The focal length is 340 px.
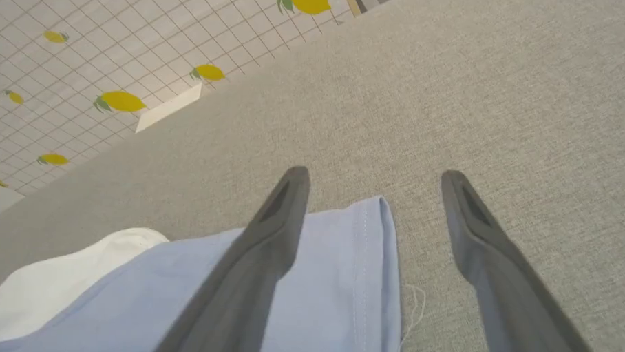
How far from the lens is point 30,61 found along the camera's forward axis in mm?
822

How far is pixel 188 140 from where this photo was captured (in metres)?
0.364

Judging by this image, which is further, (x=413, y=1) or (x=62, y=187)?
(x=62, y=187)

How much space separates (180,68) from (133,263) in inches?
27.92

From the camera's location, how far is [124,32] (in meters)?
0.783

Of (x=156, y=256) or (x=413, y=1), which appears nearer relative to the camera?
(x=156, y=256)

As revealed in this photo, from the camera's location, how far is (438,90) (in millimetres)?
234

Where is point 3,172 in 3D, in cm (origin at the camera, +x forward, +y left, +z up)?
(108.1, 87.6, 1.3)

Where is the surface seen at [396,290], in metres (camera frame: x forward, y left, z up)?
(0.180, -0.045, -0.060)

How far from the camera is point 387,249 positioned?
7.59 inches

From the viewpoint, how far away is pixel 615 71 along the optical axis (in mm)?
177

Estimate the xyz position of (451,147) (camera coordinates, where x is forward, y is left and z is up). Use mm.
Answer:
(205, -89, 17)

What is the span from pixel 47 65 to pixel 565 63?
3.313 ft

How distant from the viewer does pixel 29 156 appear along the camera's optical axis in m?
1.046

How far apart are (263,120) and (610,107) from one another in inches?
10.33

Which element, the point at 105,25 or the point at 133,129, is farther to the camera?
the point at 133,129

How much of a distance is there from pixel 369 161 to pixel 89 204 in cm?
31.6

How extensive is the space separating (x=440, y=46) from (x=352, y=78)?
0.258 feet

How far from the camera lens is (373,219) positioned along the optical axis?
204 millimetres

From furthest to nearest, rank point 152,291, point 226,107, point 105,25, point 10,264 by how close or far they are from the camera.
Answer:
point 105,25 → point 10,264 → point 226,107 → point 152,291

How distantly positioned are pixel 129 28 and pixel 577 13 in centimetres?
84.1

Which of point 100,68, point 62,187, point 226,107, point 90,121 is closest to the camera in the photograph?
point 226,107

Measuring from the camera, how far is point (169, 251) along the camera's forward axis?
0.256 m
